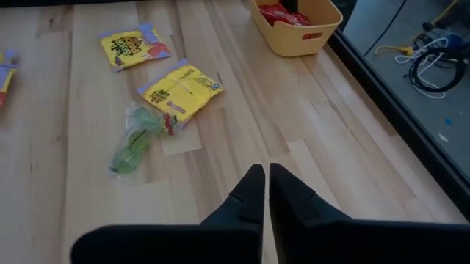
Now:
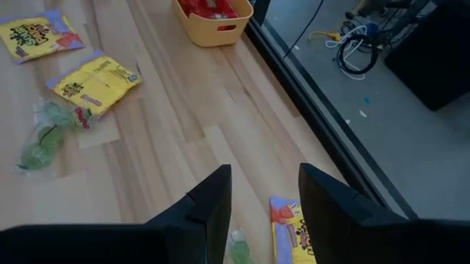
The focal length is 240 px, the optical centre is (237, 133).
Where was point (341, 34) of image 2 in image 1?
[415, 48]
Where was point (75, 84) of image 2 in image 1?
[161, 91]
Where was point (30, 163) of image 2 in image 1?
[120, 166]
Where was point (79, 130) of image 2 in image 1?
[164, 136]
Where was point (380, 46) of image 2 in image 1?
[465, 60]
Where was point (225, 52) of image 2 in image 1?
[307, 62]
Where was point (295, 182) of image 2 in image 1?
[398, 214]
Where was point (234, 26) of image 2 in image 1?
[321, 33]
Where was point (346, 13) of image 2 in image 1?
[424, 24]
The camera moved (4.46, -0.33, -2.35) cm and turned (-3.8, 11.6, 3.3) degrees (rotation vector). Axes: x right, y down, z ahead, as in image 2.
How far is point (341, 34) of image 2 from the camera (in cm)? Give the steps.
Match in image 1: (415, 48)
Lens distortion: small
Corrected for the turn = (415, 48) rotated by (3.8, -11.6, -3.3) degrees = (347, 33)
Parallax in x = 347 - 341 = 6 px, too small to triangulate
Depth: about 215.7 cm
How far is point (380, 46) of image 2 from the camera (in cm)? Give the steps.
Match in image 1: (465, 60)
Lens distortion: small
Corrected for the turn = (465, 60) rotated by (3.8, -11.6, -3.3) degrees = (386, 44)
Parallax in x = 386 - 380 = 6 px, too small to triangulate
Depth: about 223.5 cm
